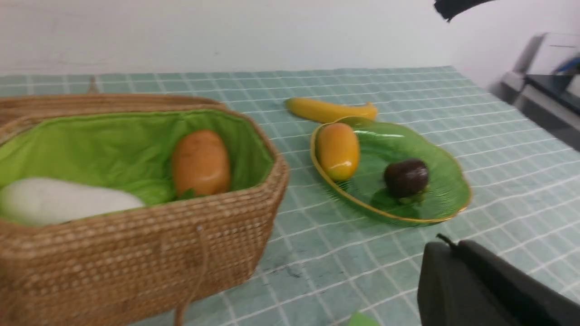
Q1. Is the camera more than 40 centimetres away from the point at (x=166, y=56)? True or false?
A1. True.

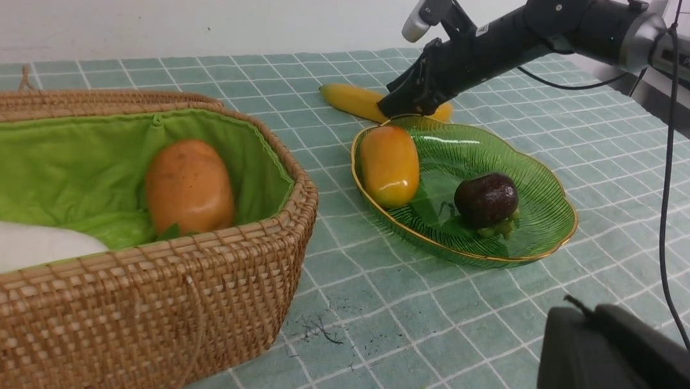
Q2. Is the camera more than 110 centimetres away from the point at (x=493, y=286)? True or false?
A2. False.

